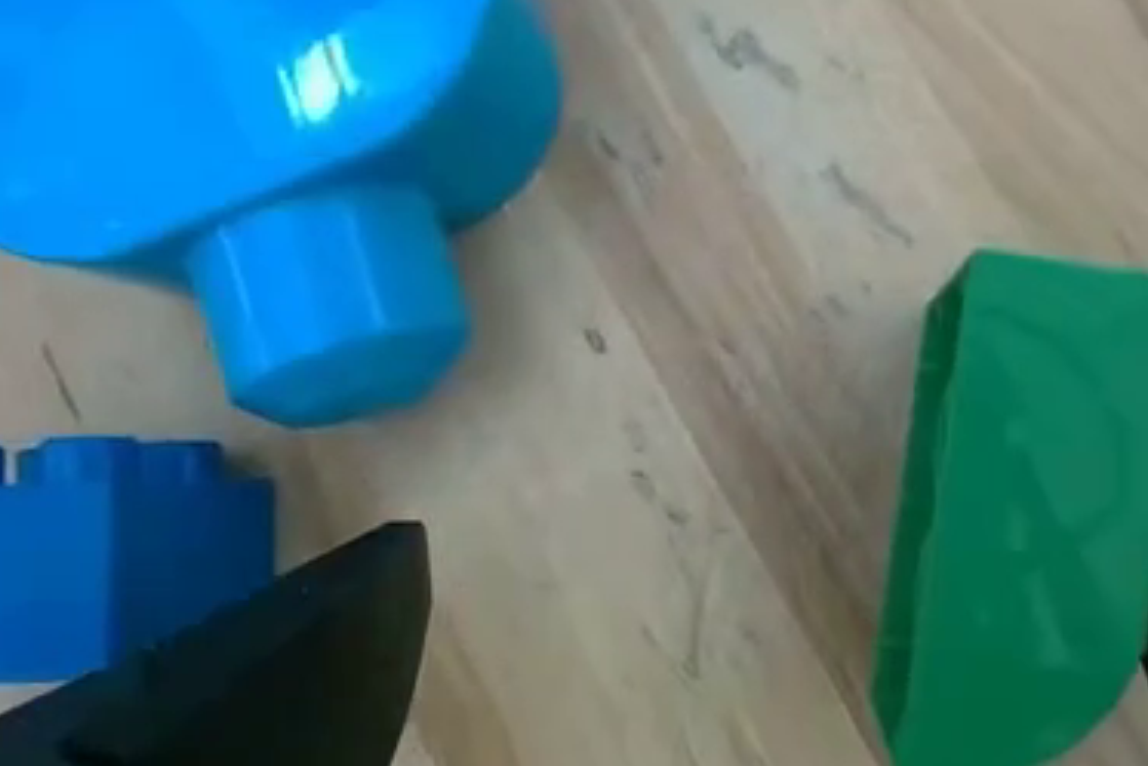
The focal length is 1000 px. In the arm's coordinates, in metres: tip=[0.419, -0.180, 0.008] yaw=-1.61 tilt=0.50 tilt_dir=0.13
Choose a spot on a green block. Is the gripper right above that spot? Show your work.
Green block: pixel (1047, 539)
Going straight down, the gripper lands at: (768, 547)
Gap right in the picture: about 0.024 m
Gap up in the picture: about 0.001 m
Picture right, in the arm's axes = (cos(yaw), sin(yaw)) = (cos(-1.61), sin(-1.61)) = (-0.039, -0.999)
Picture up, in the arm's axes = (-sin(yaw), cos(yaw)) = (0.999, -0.039)
Move = gap right * picture right + gap up * picture up = 0.024 * (-0.039, -0.999) + 0.001 * (0.999, -0.039) = (0.000, -0.024) m
Goal = tip + move = (0.419, -0.180) + (0.000, -0.024) = (0.419, -0.204) m
Distance to move = sqrt(0.000^2 + (-0.024)^2) = 0.024 m
Lined up (within 0.02 m)? 0.024 >= 0.02, so no
